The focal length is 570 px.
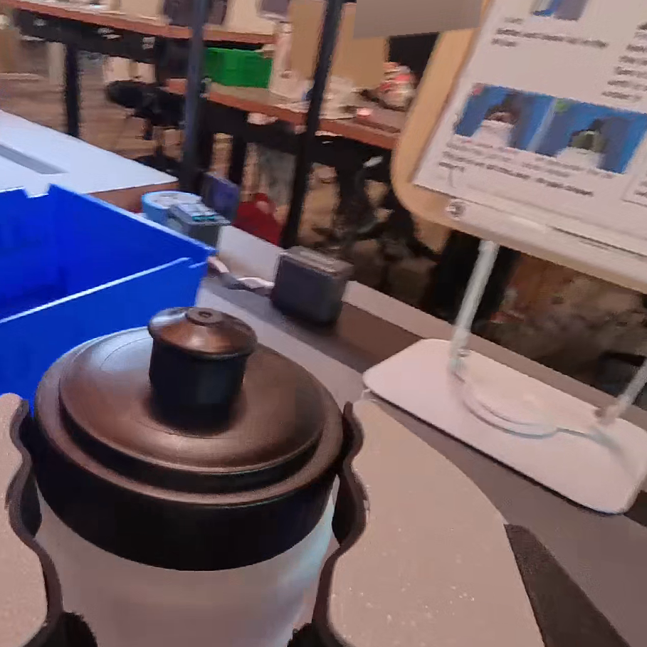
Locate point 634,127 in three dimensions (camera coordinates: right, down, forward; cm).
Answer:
(19.1, -11.9, 47.3)

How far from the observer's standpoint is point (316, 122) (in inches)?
67.55

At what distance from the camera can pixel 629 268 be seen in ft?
1.496

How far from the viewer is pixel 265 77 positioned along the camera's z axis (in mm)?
2475

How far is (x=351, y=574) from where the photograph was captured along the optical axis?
3.08 inches

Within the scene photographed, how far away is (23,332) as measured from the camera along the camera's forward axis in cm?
33.3

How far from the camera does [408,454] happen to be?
0.109 meters

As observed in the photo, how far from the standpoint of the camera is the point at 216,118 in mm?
2353

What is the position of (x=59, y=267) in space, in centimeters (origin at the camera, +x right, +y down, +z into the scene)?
(-27.7, -5.7, 56.8)

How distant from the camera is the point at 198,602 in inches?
4.07

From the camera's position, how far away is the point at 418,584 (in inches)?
3.11
